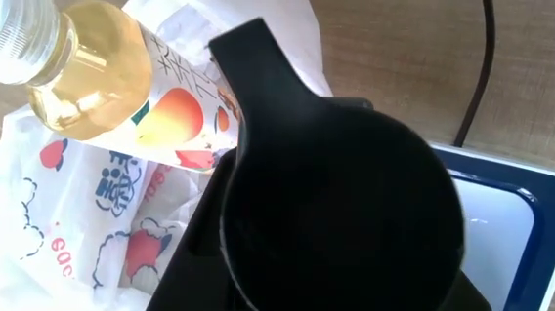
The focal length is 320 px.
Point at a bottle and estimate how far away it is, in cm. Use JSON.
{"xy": [100, 68], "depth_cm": 13.1}
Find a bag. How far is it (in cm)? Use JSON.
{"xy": [41, 224], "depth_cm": 26.3}
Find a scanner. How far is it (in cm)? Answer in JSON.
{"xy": [510, 244], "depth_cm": 13.8}
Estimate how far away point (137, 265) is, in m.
0.278
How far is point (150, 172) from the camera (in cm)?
27.4
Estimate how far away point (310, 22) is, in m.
0.218
